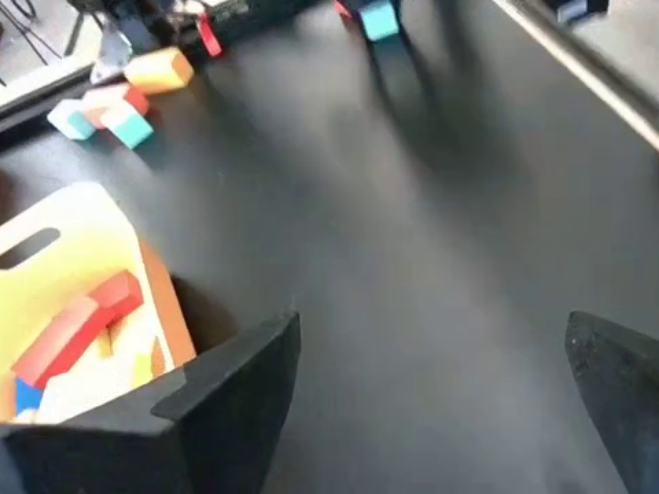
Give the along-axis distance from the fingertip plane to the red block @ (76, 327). about 16.2 cm
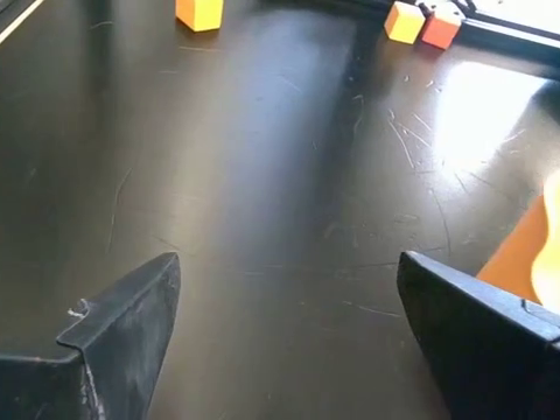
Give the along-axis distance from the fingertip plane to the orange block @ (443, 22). about 37.6 cm
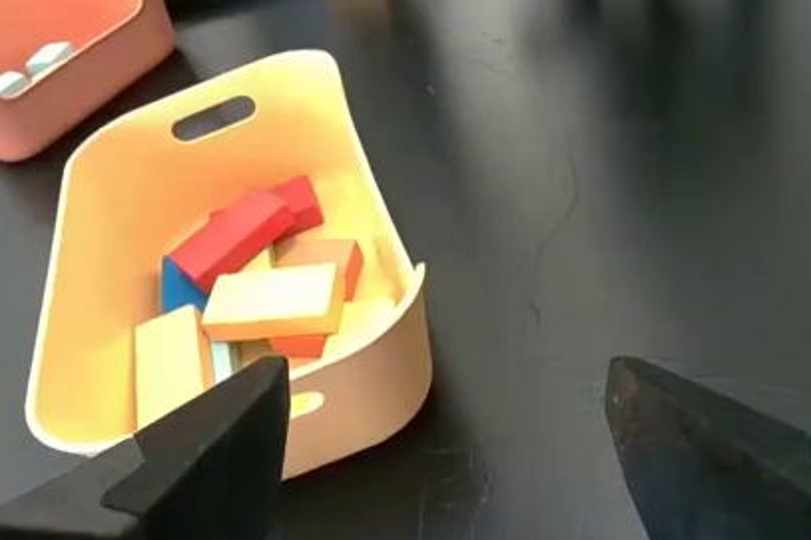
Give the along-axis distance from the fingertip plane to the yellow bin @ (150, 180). about 25.2 cm
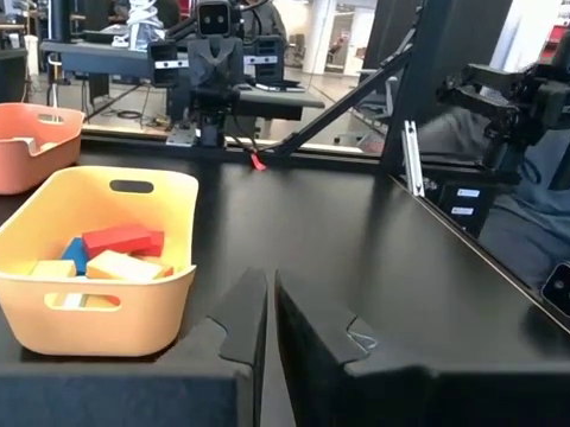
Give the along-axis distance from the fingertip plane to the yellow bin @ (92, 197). about 28.5 cm
